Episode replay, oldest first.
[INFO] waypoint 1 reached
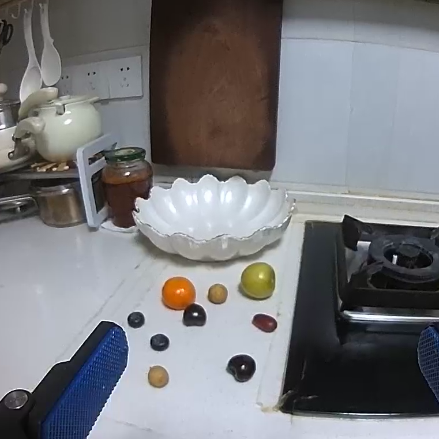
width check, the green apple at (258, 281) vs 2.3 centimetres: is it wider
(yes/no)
Yes.
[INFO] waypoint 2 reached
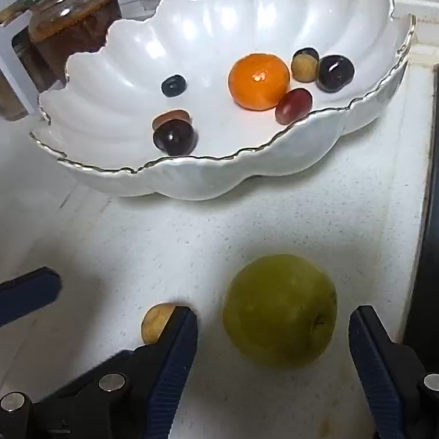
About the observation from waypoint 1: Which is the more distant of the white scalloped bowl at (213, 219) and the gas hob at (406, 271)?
white scalloped bowl
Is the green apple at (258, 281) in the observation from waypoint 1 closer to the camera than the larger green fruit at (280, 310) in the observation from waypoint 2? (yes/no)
No.
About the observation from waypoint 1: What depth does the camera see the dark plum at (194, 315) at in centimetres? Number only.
41.6
